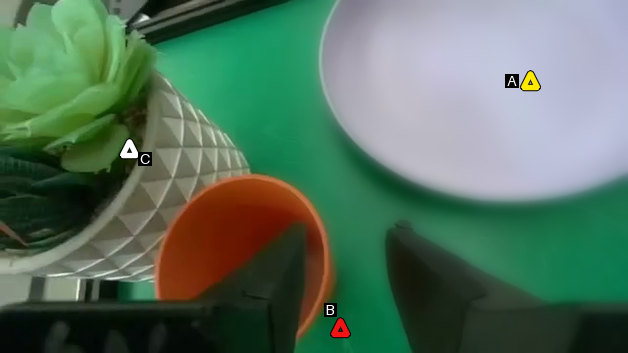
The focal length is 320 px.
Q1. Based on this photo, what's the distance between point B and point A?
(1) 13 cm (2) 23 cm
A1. (2) 23 cm

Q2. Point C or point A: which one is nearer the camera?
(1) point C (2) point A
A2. (1) point C

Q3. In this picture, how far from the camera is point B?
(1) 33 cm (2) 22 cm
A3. (2) 22 cm

